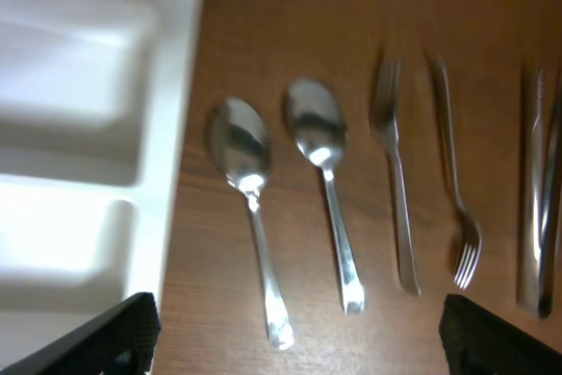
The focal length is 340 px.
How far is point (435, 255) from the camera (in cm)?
28.9
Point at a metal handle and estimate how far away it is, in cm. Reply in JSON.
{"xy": [279, 327], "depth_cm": 26.0}
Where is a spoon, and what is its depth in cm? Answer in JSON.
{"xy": [239, 136], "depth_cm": 23.7}
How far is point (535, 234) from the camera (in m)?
0.313
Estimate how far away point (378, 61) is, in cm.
26.0
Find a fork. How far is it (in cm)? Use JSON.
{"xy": [470, 251], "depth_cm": 29.8}
